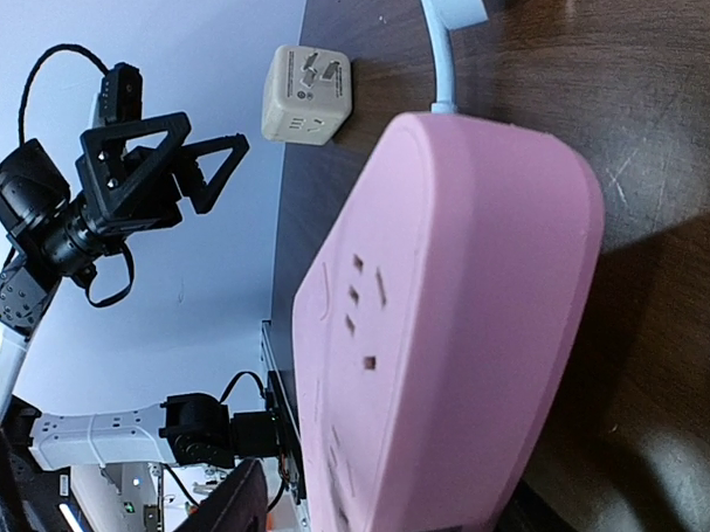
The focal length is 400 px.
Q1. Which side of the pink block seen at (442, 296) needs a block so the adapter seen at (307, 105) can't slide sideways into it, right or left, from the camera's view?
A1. left

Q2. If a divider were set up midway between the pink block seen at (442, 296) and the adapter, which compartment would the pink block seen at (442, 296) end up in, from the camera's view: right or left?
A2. right

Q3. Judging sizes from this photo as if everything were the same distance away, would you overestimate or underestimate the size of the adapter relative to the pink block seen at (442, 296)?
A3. underestimate

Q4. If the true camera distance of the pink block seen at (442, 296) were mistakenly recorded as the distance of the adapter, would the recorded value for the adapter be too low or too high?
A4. too low

